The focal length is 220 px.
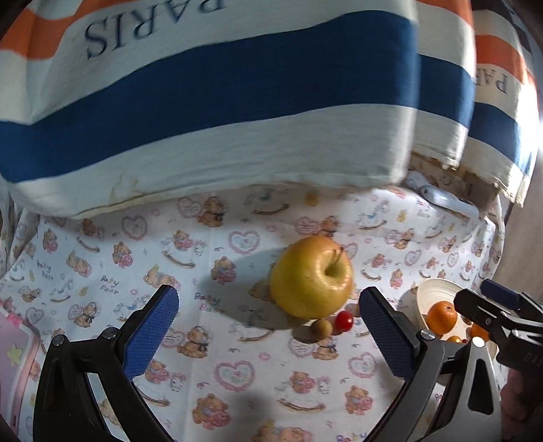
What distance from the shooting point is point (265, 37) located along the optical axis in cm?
10.6

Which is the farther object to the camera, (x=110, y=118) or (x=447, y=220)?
(x=447, y=220)

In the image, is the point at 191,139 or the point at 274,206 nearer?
the point at 191,139

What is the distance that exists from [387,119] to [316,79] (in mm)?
47

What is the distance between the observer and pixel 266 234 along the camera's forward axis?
0.246 metres

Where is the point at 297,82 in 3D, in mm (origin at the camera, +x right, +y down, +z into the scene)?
(16, -85, 113)

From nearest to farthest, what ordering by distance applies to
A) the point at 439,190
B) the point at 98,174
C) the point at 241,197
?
the point at 98,174
the point at 241,197
the point at 439,190

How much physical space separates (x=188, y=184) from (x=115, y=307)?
0.557ft

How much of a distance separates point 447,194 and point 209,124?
329 mm

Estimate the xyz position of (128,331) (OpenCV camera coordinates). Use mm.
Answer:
(-54, 42, 61)

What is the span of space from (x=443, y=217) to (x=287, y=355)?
29.4 centimetres

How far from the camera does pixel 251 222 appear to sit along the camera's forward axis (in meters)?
0.236

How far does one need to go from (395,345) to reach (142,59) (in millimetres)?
227

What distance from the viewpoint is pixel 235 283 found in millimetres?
249

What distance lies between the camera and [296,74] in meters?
0.112

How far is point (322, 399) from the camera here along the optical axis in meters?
0.140

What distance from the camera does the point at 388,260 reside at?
284 mm

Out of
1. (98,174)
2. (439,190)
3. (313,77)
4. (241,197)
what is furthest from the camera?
(439,190)

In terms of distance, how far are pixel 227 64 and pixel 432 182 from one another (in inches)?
16.55

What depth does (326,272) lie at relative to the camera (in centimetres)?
20.9

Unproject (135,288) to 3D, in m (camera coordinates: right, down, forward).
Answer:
(-0.161, 0.080, 0.211)

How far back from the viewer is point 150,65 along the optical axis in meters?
0.109

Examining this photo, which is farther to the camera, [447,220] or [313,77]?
[447,220]
